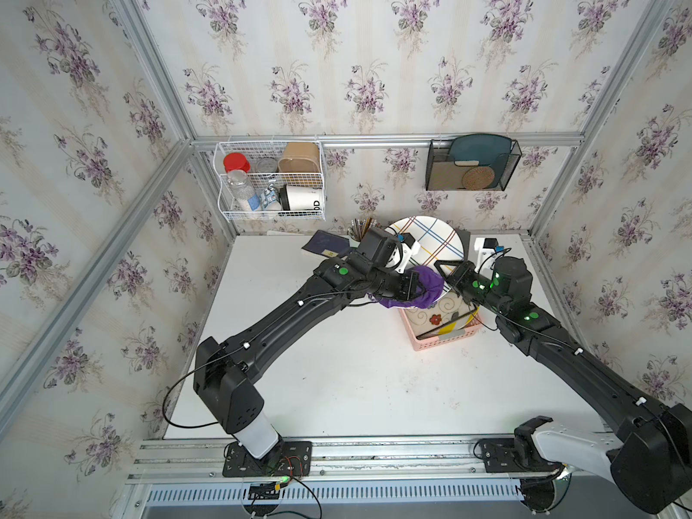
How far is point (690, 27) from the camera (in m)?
0.678
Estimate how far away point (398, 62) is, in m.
0.833
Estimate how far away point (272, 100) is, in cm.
89.9
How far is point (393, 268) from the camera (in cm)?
63.1
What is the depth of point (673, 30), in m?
0.713
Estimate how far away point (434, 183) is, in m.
1.009
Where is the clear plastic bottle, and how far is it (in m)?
(237, 179), 0.868 m
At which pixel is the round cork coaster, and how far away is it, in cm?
(476, 177), 98.7 cm
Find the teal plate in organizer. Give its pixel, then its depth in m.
(493, 152), 0.964 m
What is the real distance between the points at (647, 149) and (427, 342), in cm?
73.8
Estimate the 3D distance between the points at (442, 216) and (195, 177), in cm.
87.8
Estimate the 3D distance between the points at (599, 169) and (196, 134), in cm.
121.3
